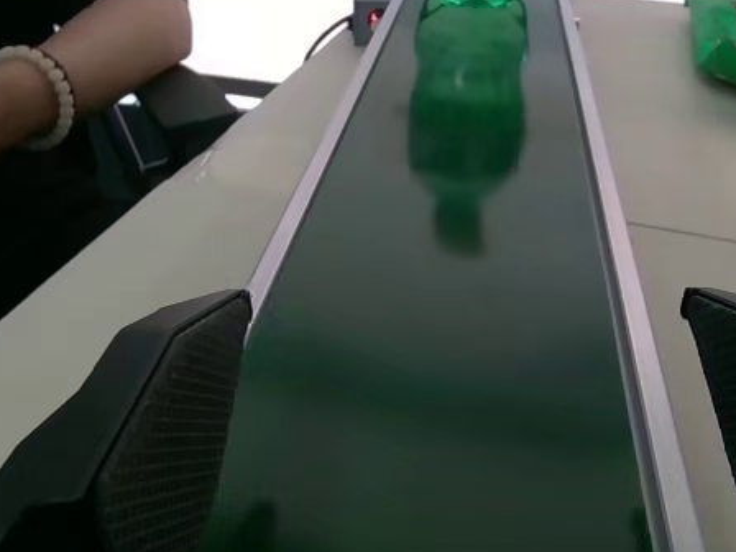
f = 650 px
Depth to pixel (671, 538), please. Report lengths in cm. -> 10.3 cm.
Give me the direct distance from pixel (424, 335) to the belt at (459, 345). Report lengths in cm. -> 0.8 cm.
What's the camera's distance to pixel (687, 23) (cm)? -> 50.6 cm.
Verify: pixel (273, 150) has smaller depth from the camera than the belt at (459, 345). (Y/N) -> N.
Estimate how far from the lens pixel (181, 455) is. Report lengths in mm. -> 75 mm.
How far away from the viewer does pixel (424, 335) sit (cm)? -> 14.0 cm.
